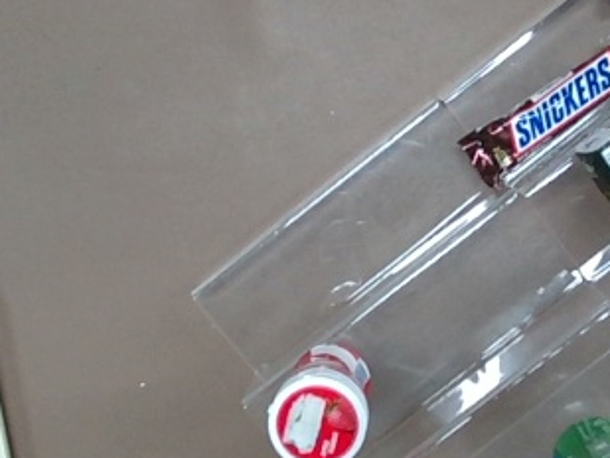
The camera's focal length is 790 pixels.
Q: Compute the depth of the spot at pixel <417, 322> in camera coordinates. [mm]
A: I'd say 586 millimeters.
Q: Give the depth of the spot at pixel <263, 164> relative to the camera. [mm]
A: It's about 592 millimeters away.
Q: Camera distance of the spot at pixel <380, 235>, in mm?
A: I'd estimate 578 millimeters.
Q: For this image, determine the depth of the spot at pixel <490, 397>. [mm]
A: The spot at pixel <490, 397> sits about 504 millimeters away.
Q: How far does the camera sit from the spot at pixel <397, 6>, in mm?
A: The spot at pixel <397, 6> sits about 570 millimeters away.
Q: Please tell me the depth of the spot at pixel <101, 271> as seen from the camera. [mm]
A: Depth: 615 millimeters.
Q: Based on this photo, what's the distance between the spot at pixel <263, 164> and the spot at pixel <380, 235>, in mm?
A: Close to 101 millimeters.
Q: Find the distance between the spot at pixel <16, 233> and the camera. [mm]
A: Roughly 621 millimeters from the viewpoint.
